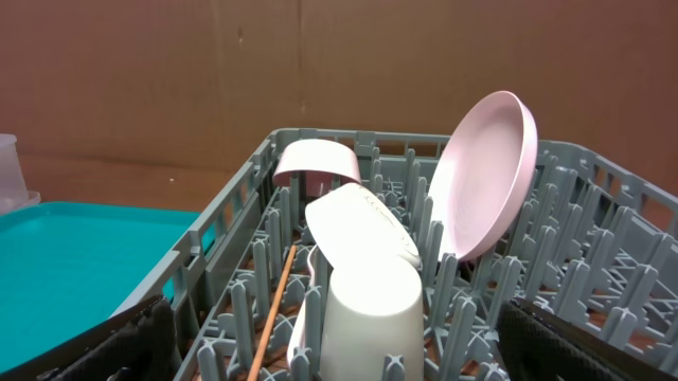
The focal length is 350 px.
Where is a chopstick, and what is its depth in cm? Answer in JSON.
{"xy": [257, 361], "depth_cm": 25.9}
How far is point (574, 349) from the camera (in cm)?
6.6
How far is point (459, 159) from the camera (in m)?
0.424
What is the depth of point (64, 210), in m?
0.492
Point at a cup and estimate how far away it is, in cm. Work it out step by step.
Location: (373, 329)
Edge pixels: (325, 318), (422, 318)
Size in pixels = 422 - 325 = 97 px
Real size ~ 5.9 cm
Distance from the camera = focal length * real size / size in pixels = 350 * 5.9 / 97 = 21.3 cm
